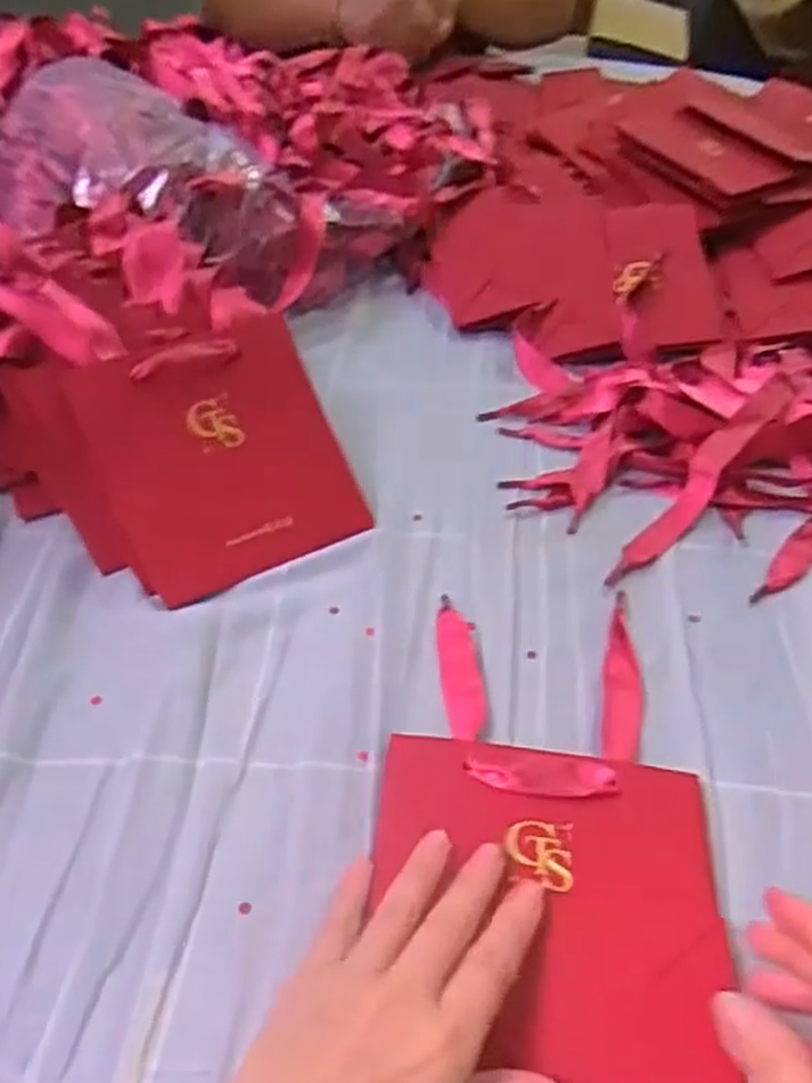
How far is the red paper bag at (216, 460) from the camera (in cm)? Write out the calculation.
Endpoints: (125, 357), (220, 593)
True size ≈ 14.5 cm
Size in pixels = sqrt((220 - 125)^2 + (593 - 357)^2) = 254 px
Focal length ≈ 850 px
Distance from the camera = focal length * true size / size in pixels = 850 * 14.5 / 254 = 48.5 cm
